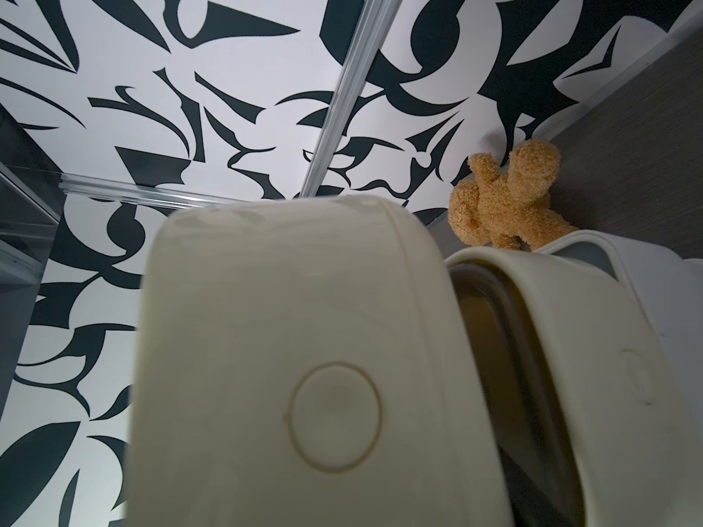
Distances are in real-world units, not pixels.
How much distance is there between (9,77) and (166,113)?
0.683 feet

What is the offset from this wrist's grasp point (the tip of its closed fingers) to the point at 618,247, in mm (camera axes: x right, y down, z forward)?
(124, -59, 42)

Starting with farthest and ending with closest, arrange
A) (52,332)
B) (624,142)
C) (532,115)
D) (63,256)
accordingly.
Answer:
(63,256) → (52,332) → (532,115) → (624,142)

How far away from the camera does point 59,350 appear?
60.6 centimetres

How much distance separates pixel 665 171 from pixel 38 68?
91.7 cm

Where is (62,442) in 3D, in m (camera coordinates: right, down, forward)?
(-0.543, 0.314, 0.567)

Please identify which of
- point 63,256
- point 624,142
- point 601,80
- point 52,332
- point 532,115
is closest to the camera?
point 624,142

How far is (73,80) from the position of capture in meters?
0.472

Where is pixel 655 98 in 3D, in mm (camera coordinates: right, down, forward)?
(442, -224, 419)

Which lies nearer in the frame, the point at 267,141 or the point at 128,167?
the point at 267,141

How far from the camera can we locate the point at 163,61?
1.464 ft

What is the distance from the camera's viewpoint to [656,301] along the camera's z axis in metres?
0.131

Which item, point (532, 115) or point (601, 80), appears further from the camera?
point (532, 115)

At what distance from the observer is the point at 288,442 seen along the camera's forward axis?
0.056m

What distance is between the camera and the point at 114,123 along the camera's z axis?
55.0cm

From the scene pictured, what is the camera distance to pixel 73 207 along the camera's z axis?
692 mm

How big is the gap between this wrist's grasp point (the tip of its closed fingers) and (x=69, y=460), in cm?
76.5

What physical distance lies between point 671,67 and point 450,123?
0.308 metres

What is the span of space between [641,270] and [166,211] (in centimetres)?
87.7

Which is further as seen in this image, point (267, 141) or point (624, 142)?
point (267, 141)

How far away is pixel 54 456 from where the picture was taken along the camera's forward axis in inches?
21.99

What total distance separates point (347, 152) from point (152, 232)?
0.506 m

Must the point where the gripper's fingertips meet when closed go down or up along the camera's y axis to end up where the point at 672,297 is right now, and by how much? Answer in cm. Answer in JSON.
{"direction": "up", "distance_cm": 3.6}

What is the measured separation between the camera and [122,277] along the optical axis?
68.1 cm

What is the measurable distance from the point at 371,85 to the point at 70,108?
51.5cm

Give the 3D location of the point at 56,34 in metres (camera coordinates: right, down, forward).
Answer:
(-0.396, -0.288, 0.410)

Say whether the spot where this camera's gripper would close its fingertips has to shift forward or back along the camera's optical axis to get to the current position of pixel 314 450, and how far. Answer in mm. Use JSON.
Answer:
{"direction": "back", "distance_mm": 39}
